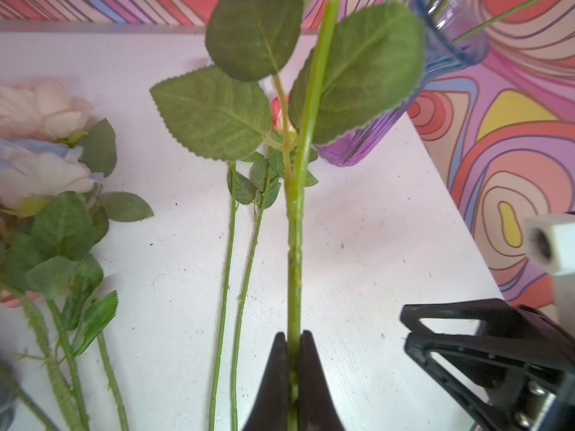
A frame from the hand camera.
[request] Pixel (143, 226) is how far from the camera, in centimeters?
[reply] 27.8 centimeters
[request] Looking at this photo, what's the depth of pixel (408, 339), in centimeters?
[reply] 17.2 centimeters
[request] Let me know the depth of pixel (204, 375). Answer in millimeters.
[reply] 262 millimeters
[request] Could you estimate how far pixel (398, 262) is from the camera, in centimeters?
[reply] 41.1 centimeters
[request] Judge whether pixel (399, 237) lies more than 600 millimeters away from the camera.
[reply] no
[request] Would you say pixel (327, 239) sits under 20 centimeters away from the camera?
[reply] no
